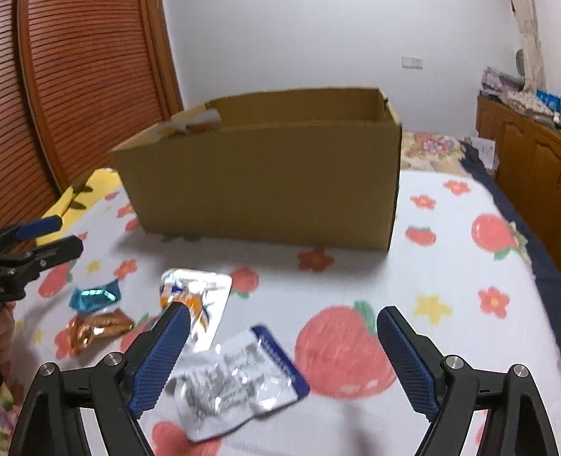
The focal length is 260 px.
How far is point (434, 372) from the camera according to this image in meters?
0.061

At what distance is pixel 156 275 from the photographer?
249 mm

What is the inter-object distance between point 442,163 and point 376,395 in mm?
1131

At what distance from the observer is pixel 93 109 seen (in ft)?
2.379

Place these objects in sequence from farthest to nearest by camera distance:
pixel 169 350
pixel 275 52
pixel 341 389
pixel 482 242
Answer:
pixel 275 52 > pixel 482 242 > pixel 341 389 > pixel 169 350

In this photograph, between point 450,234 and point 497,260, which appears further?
point 450,234

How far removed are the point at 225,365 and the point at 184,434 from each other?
0.059m

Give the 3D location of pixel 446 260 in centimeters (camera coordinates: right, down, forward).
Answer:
(15.7, 3.0, 21.1)

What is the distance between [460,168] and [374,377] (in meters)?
1.112

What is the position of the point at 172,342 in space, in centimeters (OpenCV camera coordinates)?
(-4.2, 4.4, 8.9)

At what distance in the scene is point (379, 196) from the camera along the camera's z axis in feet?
0.658

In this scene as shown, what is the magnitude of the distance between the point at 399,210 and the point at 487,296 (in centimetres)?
14.6

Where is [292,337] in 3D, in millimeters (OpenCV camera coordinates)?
(9, 79, 178)

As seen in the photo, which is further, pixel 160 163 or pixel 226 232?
pixel 226 232

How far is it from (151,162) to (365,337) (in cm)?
25.0

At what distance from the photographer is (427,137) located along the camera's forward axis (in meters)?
1.141

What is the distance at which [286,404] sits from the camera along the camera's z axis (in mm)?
137

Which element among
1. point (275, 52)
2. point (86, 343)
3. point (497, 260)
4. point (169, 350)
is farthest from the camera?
point (275, 52)

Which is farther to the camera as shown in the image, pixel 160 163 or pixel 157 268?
pixel 157 268

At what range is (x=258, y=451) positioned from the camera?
0.112 metres

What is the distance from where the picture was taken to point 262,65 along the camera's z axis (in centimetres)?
177.7

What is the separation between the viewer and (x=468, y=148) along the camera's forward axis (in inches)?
40.57

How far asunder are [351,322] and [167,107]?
52.51 inches
